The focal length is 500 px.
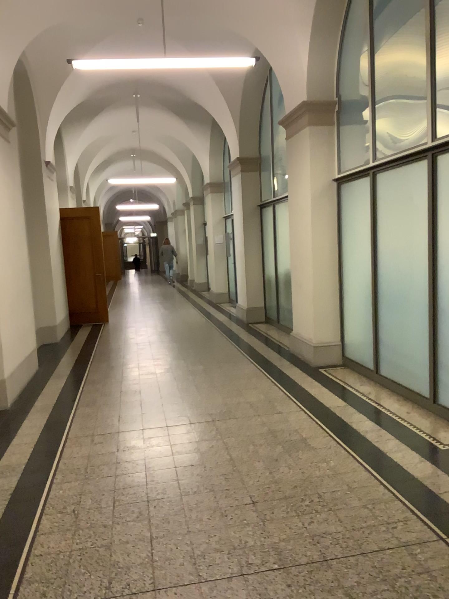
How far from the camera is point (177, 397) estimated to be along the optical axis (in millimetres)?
4836

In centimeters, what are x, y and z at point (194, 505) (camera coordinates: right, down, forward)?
(-18, 120, 289)

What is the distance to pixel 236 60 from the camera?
4184 mm

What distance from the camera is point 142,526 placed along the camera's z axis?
8.86 feet

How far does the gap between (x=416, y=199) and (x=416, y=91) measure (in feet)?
2.82

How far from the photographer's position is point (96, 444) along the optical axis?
150 inches

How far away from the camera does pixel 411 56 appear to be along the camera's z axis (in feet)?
13.3

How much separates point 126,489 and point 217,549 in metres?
0.87

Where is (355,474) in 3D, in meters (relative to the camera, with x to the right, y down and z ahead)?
(0.82, 1.12, 3.16)

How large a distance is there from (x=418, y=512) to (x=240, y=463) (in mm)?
1183

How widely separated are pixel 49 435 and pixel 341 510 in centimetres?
243

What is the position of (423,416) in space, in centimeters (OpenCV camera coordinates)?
(160, 96, 402)

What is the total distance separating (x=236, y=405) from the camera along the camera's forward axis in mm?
4613

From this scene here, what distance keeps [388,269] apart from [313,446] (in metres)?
2.04

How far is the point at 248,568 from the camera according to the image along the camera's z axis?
232cm

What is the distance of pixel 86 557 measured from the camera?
97.0 inches

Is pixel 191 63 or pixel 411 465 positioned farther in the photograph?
pixel 191 63

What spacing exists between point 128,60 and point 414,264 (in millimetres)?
2941

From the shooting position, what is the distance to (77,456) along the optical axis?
3.63 metres
